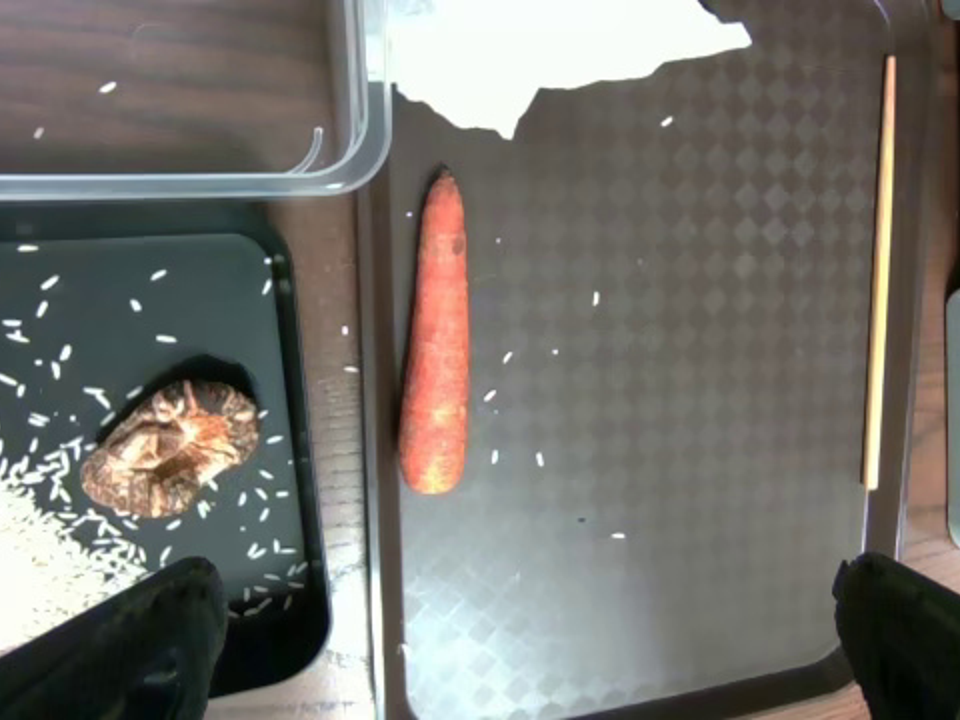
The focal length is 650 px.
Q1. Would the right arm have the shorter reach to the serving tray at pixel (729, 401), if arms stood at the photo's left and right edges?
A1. Yes

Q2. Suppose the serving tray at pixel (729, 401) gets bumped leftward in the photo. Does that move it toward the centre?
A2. Yes

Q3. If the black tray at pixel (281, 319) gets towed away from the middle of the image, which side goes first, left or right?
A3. Left

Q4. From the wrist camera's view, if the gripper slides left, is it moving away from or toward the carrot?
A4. Toward

